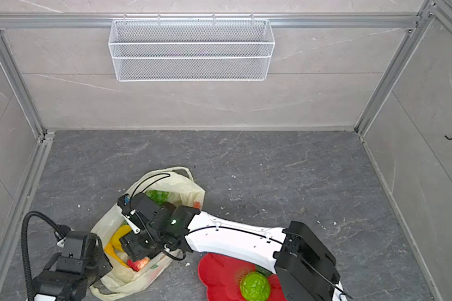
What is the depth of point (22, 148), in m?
1.177
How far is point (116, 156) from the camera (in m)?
1.160
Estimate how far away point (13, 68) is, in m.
1.038
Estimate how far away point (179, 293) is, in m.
0.863
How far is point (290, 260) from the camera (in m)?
0.505
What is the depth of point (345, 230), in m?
0.979
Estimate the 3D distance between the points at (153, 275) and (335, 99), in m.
0.850
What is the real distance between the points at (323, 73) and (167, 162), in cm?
58.6
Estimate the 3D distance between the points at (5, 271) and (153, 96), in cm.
69.0
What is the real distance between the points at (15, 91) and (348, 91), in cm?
110.5
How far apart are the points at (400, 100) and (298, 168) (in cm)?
38.3
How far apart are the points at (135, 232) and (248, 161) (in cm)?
51.6
